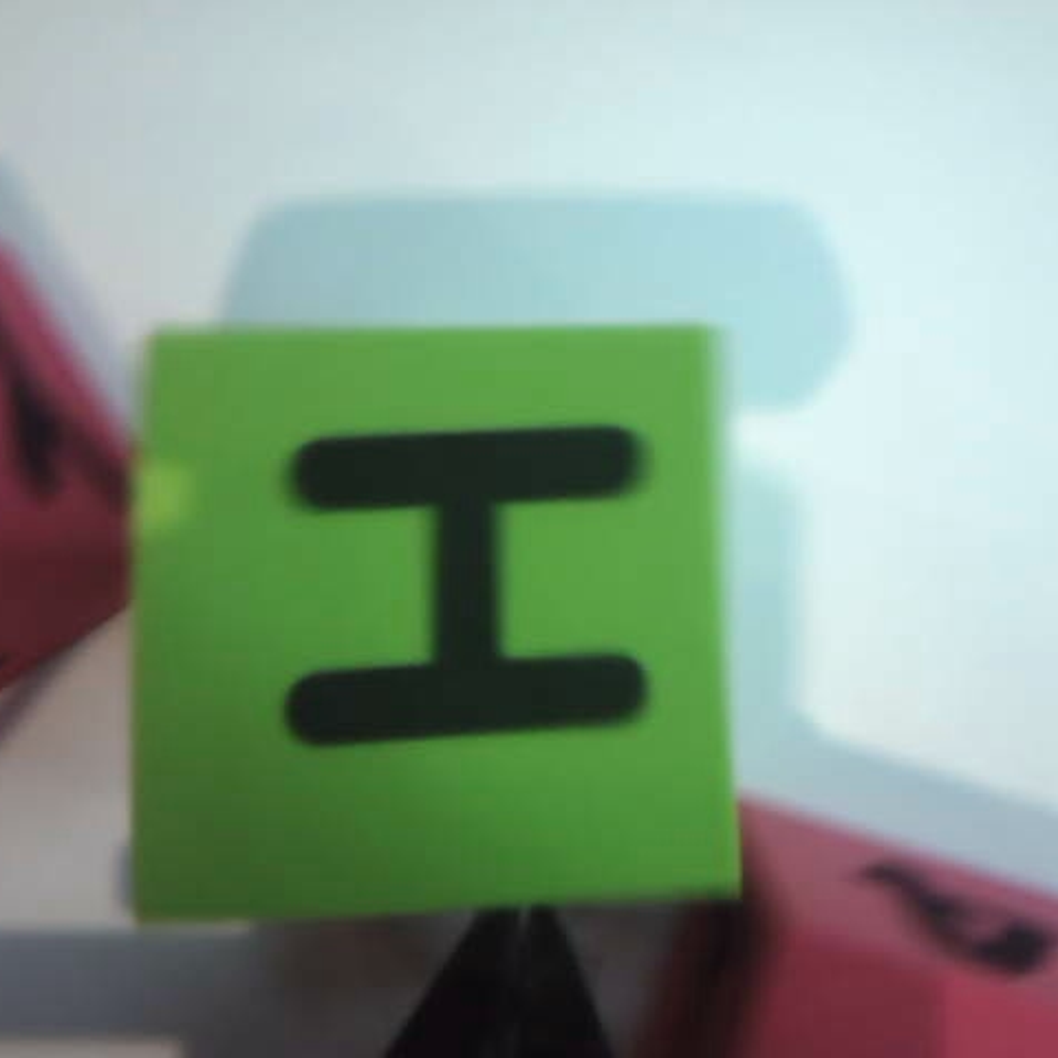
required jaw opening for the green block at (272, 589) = 0.048 m
